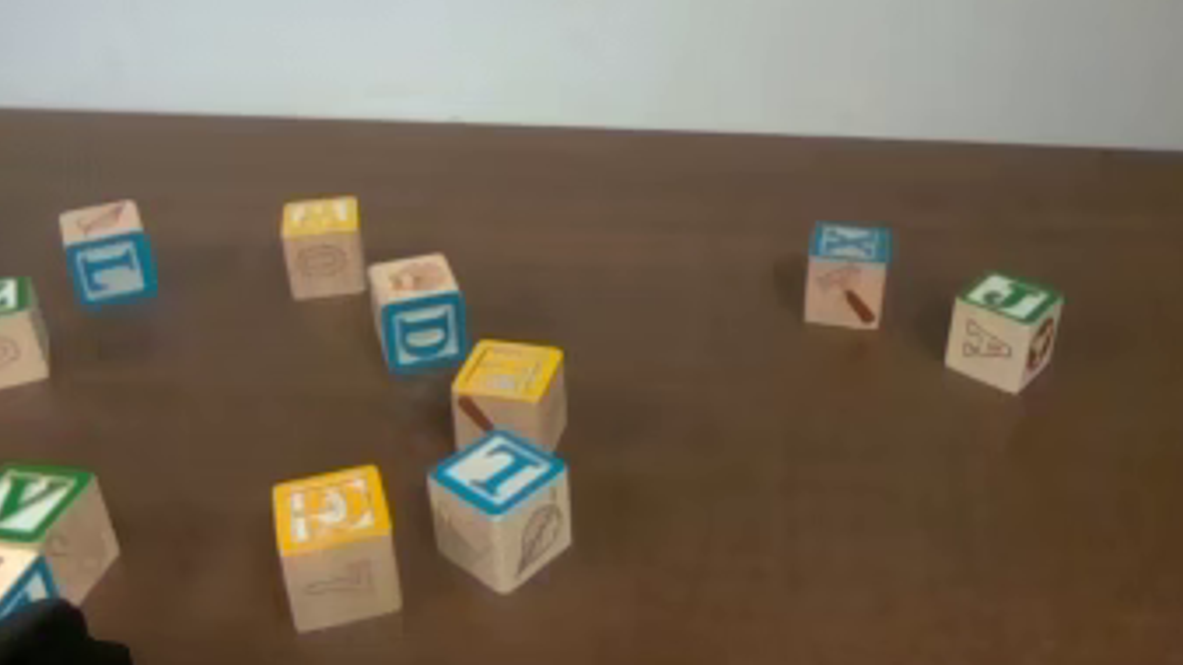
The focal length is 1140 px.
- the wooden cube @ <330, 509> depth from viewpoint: 32.4 cm
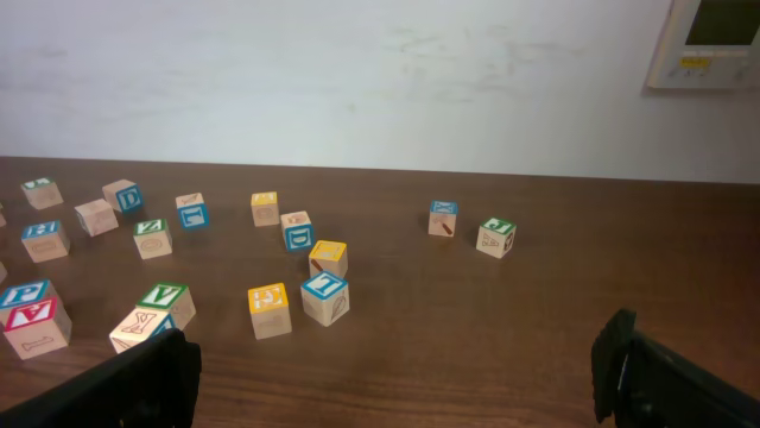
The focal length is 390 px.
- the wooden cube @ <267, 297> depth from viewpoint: 32.4 cm
